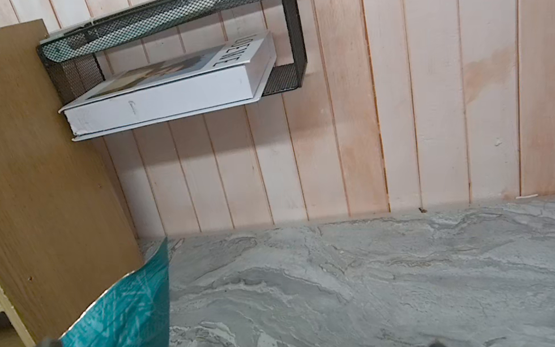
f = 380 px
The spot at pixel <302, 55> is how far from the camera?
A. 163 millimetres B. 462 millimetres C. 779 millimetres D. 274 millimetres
B
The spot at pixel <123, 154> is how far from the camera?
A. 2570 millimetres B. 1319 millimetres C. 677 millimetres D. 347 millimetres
C
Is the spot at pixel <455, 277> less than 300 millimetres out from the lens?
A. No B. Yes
A
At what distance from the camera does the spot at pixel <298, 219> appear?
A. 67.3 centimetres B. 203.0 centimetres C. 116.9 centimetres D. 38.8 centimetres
A
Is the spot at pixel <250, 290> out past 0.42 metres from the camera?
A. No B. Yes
B
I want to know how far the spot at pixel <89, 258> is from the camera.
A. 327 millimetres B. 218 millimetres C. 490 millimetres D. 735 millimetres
C
